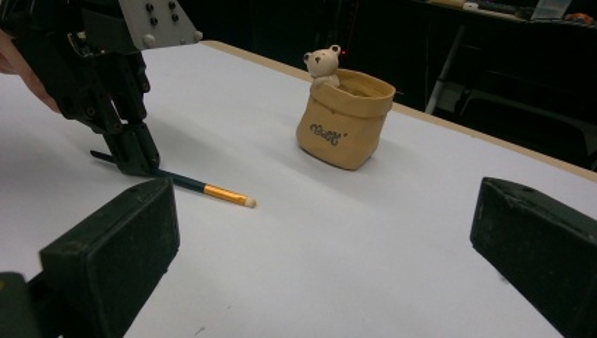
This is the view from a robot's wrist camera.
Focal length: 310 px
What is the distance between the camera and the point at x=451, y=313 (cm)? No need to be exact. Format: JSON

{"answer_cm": 19}

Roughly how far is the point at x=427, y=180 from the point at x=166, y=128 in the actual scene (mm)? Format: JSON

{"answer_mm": 274}

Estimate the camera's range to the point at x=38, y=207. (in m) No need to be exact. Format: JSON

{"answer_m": 0.21}

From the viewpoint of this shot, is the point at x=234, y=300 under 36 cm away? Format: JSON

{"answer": true}

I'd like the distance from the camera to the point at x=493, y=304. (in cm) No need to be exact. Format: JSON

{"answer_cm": 20}

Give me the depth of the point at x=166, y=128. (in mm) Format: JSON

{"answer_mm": 323}

